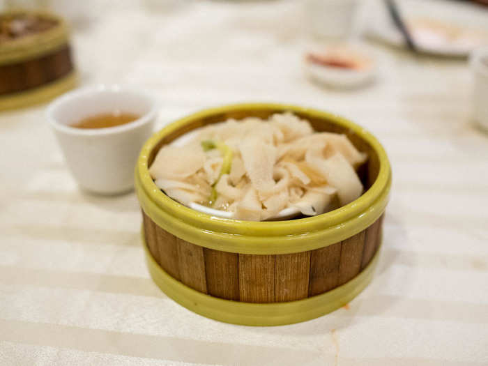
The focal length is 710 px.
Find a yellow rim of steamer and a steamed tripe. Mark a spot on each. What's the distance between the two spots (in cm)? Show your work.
Yellow rim of steamer: pixel (263, 231), depth ≈ 41.6 cm
Steamed tripe: pixel (262, 167), depth ≈ 46.3 cm
Gap in the image plane ≈ 3.8 cm
Depth gap = 46.3 − 41.6 = 4.7 cm
Total distance = √(gap in the image plane² + depth gap²) = √(3.8² + 4.7²) = 6.0 cm
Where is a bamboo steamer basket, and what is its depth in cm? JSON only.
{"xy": [263, 248], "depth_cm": 41.8}
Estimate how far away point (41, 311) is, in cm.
46.1
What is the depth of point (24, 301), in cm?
47.0
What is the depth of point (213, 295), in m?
0.448
